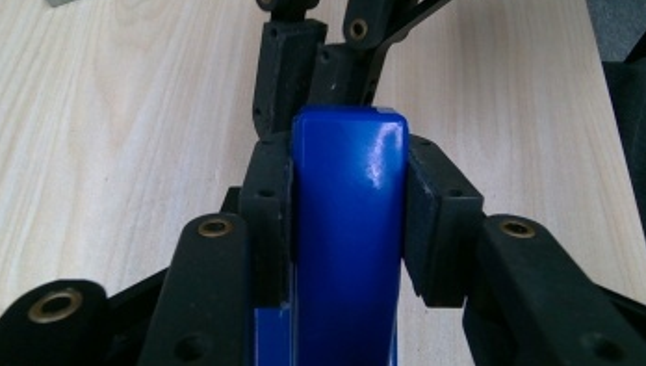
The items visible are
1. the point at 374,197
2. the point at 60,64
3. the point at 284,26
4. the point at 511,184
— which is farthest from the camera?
the point at 60,64

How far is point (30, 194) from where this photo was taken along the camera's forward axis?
0.594 ft

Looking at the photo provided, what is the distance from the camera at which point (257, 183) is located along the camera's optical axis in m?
0.078

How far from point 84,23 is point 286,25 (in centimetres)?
15.7

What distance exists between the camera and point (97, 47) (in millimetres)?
210

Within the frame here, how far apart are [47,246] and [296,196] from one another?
150 millimetres

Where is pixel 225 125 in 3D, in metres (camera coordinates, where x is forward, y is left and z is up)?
(0.194, 0.047, 0.028)

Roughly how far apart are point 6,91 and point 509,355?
246 mm

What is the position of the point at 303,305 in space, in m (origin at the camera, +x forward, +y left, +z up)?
(0.082, 0.004, -0.025)

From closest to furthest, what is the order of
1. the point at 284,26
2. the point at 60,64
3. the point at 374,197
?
1. the point at 374,197
2. the point at 284,26
3. the point at 60,64

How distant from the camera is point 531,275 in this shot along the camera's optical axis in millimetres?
62

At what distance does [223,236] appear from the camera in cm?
7.1

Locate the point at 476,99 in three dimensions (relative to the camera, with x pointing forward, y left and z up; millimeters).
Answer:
(201, -77, 42)

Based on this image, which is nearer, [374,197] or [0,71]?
[374,197]

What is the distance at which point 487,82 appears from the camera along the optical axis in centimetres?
20.5

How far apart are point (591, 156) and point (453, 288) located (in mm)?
153

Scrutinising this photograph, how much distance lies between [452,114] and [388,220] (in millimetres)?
134

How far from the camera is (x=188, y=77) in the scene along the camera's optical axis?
0.204 m

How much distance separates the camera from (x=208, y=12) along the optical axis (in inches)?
8.62

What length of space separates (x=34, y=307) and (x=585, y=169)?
212mm

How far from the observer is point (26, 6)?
220 mm

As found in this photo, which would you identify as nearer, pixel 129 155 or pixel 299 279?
pixel 299 279

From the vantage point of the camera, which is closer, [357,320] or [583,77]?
[357,320]
